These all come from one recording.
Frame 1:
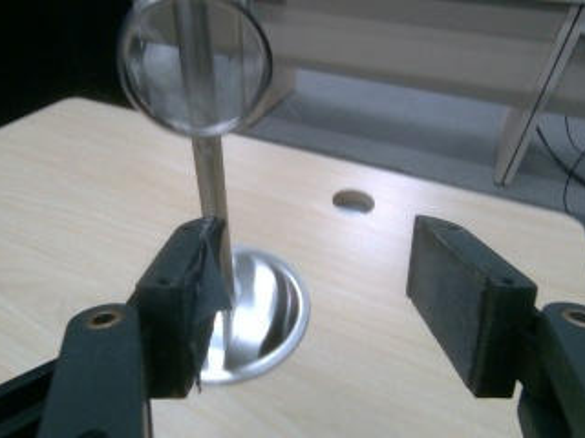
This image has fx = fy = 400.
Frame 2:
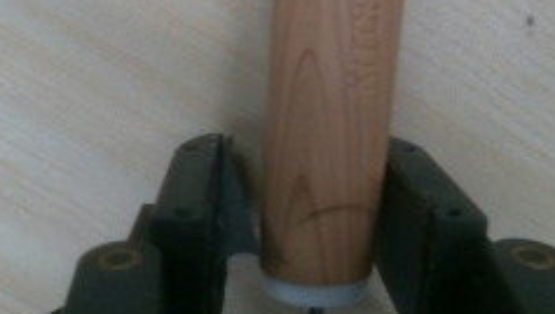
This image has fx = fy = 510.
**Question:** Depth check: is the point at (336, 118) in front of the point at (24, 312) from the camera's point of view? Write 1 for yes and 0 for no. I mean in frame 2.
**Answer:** 1

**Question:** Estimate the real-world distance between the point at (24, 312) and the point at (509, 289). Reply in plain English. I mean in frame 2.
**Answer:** A string stretched from the point at (24, 312) to the point at (509, 289) would measure 11.4 centimetres.

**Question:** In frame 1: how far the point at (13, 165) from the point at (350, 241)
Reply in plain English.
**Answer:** A straight line from the point at (13, 165) to the point at (350, 241) would be 44.8 centimetres long.

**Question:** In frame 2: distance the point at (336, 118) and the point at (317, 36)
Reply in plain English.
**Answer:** distance from the point at (336, 118) to the point at (317, 36) is roughly 1.3 centimetres

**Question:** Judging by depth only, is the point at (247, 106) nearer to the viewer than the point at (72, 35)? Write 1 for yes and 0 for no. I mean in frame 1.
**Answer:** 1

